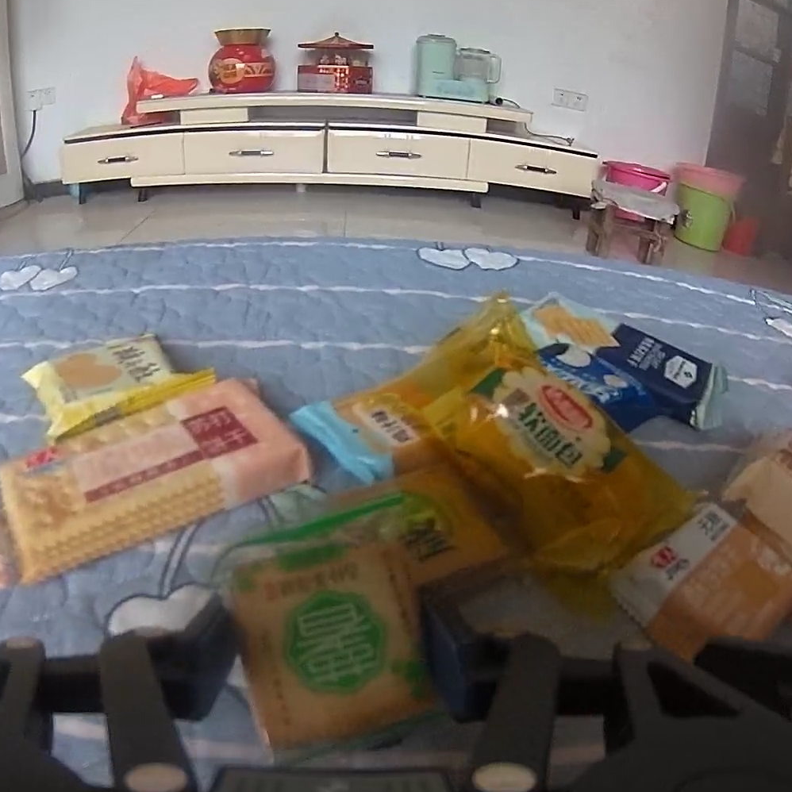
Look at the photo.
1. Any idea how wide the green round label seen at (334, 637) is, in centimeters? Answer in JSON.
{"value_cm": 2}
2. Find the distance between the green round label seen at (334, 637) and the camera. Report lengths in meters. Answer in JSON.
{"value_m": 0.13}
